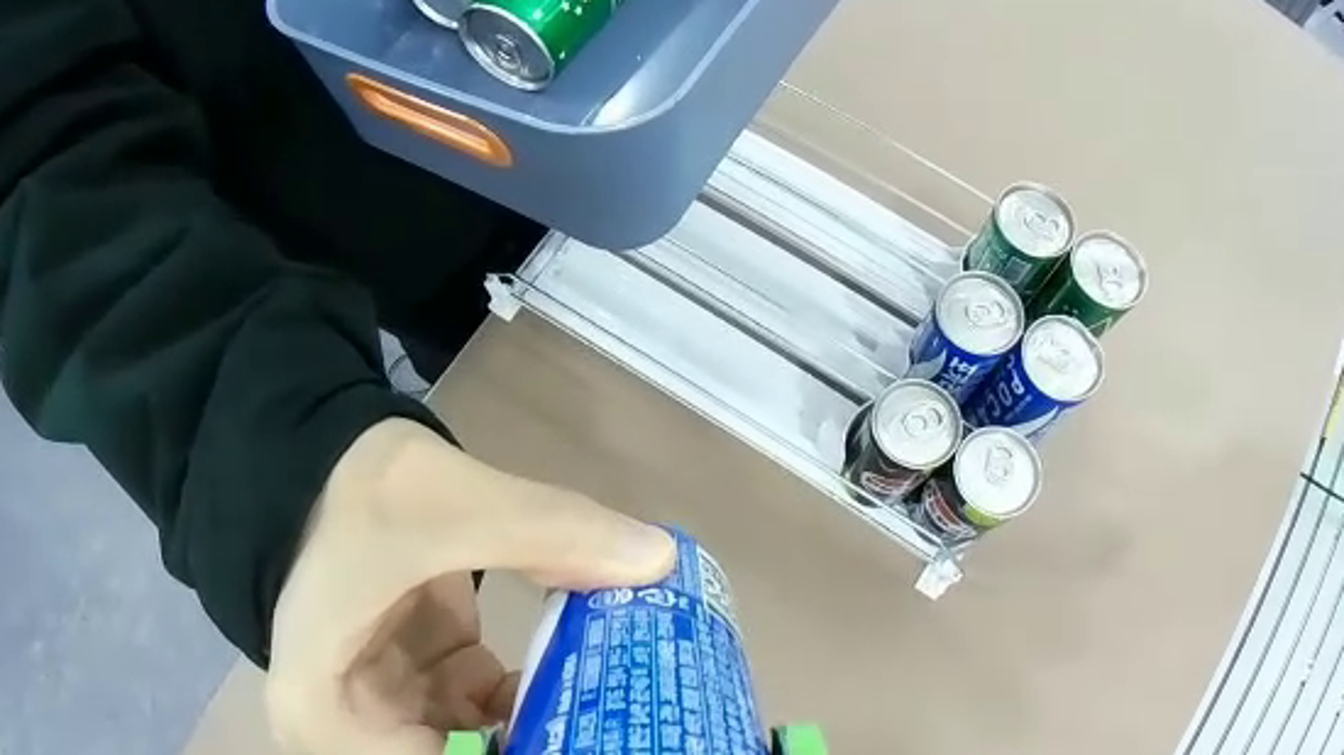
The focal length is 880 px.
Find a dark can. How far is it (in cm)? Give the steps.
Location: (905, 436)
Opposite edges: (871, 406), (929, 472)
Apparent span = sqrt((929 - 871)**2 + (472 - 406)**2) = 88 px
True span ~ 4.9 cm
Depth = focal length * true span / apparent span = 880 * 4.9 / 88 = 49.0 cm
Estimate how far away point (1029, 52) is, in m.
0.651
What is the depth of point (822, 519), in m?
0.586
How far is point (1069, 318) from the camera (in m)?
0.455
